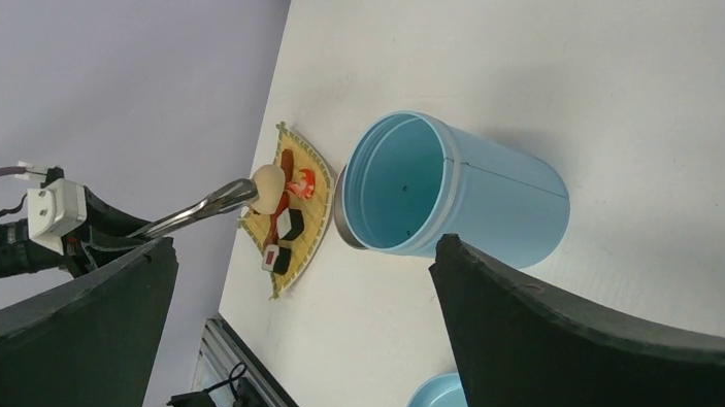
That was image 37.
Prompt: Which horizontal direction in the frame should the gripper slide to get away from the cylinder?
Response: left

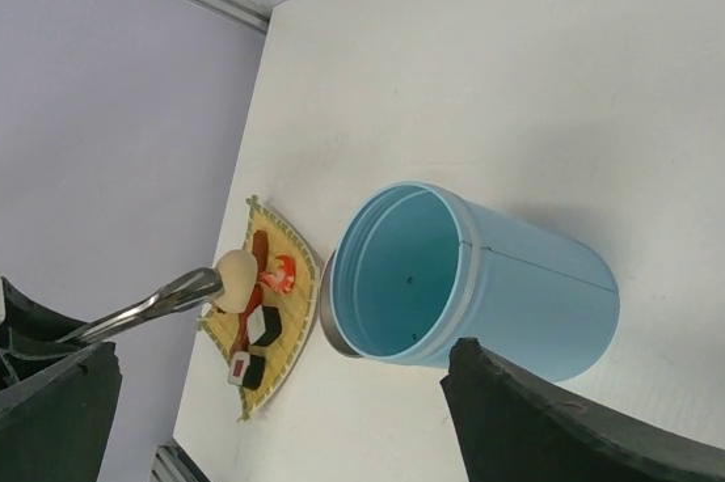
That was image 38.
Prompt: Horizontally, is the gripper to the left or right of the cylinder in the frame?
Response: left

